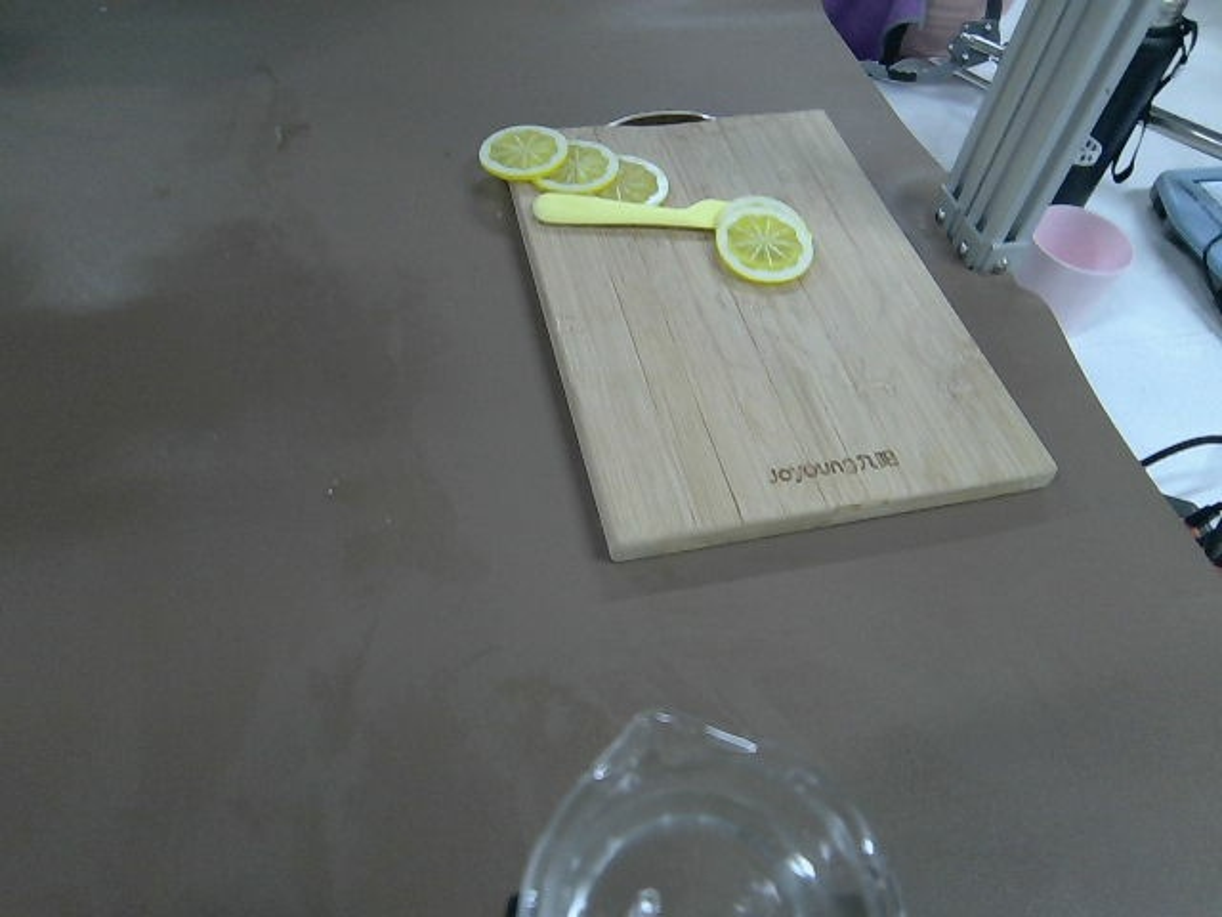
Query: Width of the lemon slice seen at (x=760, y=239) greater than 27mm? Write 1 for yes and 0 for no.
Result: 1
